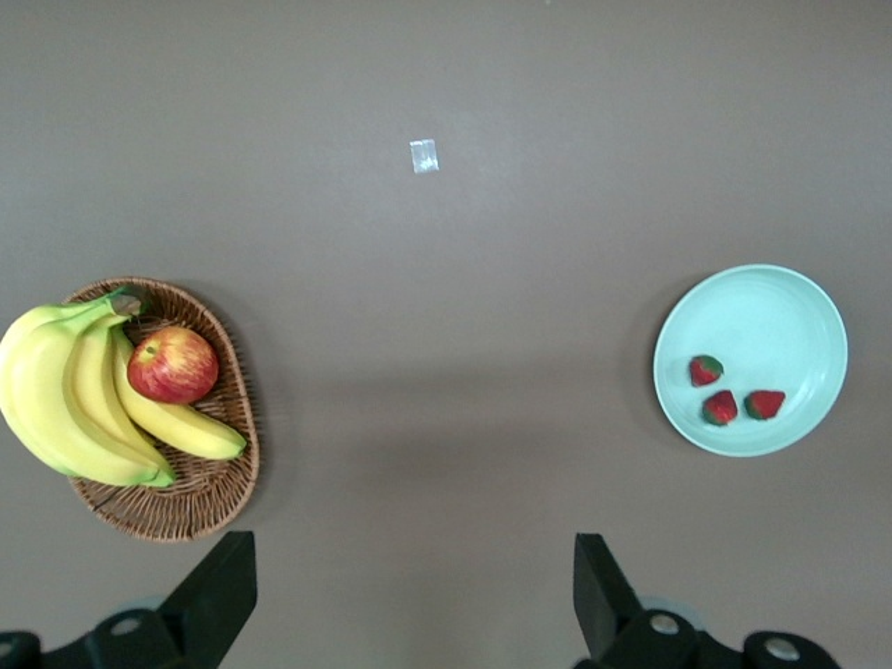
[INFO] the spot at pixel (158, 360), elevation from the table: 0.07 meters
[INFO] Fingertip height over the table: 0.40 meters
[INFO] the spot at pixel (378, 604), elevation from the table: 0.00 meters
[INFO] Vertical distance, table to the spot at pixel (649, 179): 0.00 meters
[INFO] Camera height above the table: 0.56 meters
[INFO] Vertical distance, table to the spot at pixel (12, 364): 0.12 meters
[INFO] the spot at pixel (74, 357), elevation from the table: 0.09 meters
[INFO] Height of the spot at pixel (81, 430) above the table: 0.10 meters
